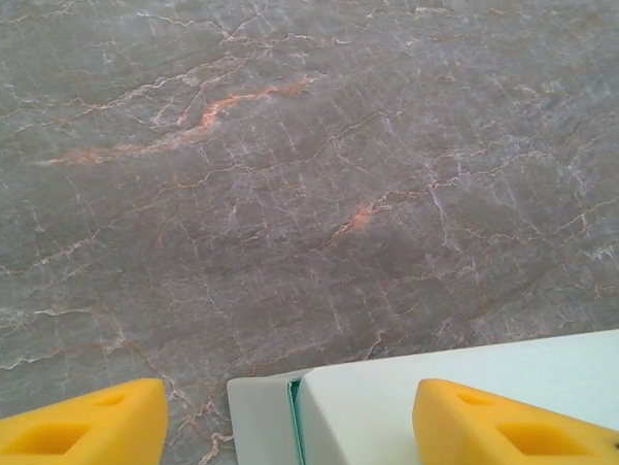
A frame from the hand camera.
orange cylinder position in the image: no orange cylinder visible
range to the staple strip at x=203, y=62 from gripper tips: can't see any staple strip
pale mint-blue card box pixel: x=367, y=423
